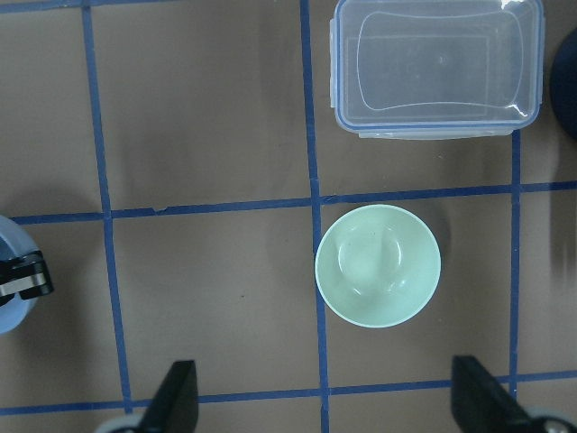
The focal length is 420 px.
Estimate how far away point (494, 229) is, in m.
0.495
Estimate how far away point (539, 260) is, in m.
0.499
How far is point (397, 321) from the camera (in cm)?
45.3
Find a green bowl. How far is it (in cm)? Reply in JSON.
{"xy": [377, 265], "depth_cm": 49.4}
